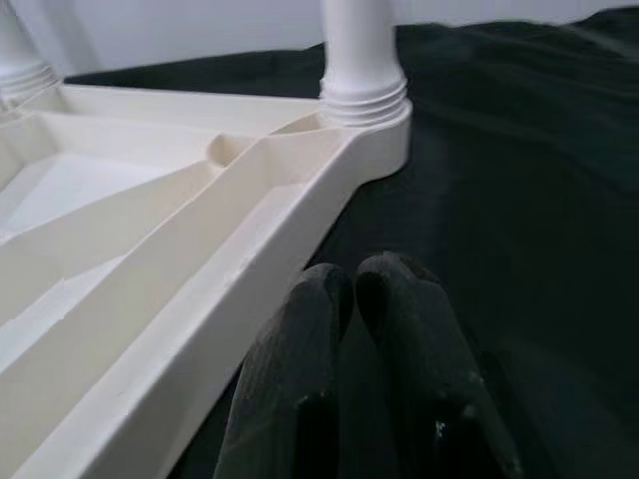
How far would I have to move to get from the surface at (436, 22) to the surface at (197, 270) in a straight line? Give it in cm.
roughly 30.4 cm
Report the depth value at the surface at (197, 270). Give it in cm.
roughly 19.8 cm
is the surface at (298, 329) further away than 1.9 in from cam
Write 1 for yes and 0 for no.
1
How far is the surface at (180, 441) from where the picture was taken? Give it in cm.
roughly 12.8 cm
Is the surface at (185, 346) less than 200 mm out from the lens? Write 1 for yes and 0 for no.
1
